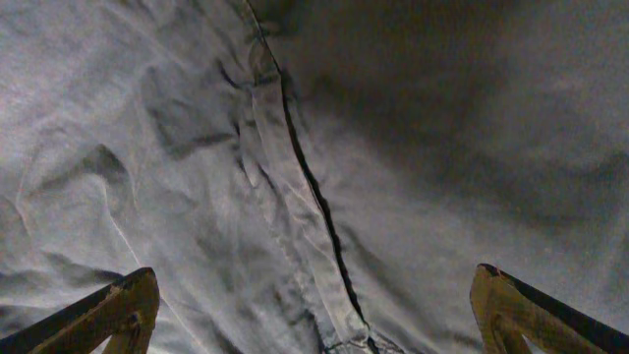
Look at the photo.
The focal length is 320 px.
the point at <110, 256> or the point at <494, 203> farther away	point at <110, 256>
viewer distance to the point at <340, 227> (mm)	162
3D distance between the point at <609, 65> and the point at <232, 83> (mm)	157
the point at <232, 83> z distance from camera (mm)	155
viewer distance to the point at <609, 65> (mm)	122
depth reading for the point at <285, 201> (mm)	165
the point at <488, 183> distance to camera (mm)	141
